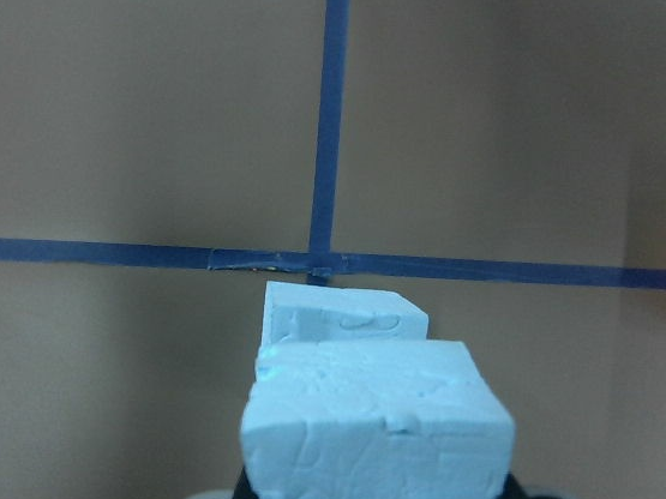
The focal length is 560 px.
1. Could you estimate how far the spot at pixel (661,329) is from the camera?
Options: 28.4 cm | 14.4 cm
28.4 cm
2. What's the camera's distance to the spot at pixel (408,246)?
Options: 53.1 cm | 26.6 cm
26.6 cm
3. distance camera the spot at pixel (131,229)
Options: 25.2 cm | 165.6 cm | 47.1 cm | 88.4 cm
25.2 cm
